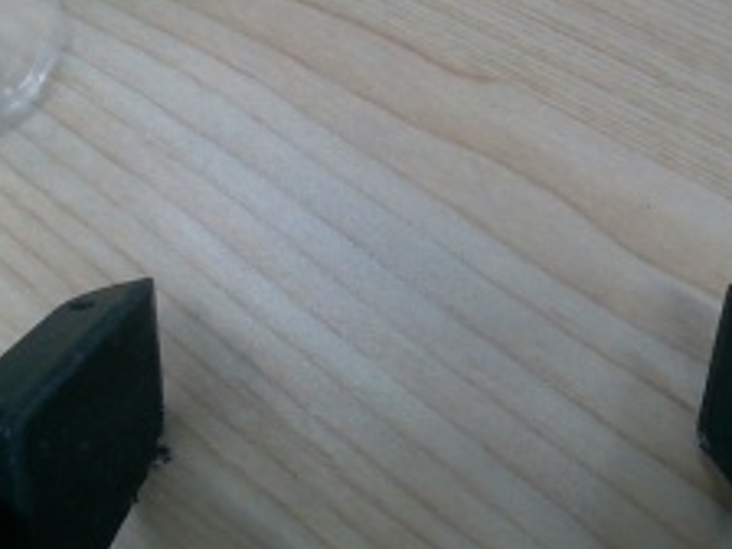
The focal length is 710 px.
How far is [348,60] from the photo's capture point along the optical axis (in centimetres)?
13.8

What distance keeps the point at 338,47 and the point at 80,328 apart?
3.35 inches

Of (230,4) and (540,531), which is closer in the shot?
(540,531)

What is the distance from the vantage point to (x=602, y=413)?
0.343ft

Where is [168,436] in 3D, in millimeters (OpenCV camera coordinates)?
(-29, 24, 103)

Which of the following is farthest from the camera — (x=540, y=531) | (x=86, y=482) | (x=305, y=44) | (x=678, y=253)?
(x=305, y=44)

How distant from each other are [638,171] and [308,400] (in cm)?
7.0

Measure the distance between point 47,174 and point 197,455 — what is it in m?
0.059

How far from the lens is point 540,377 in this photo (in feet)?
0.352

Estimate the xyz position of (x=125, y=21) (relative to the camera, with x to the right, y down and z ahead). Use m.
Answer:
(-0.048, -0.051, 0.143)

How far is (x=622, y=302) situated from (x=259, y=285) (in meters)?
0.058

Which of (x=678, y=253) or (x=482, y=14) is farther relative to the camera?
(x=482, y=14)

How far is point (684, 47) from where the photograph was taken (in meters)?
0.140

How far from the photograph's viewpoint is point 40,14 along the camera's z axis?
0.469 feet

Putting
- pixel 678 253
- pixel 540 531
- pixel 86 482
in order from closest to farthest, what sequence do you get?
pixel 86 482 → pixel 540 531 → pixel 678 253

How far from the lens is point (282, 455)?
0.102 m

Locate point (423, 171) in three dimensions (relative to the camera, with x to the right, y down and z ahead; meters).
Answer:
(0.010, -0.018, 0.125)

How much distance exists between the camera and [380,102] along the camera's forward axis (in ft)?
0.435

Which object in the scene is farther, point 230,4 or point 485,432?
point 230,4

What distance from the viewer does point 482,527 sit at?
97mm

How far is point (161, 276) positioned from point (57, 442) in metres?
0.052

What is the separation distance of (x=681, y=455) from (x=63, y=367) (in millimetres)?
84

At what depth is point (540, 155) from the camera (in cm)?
12.7
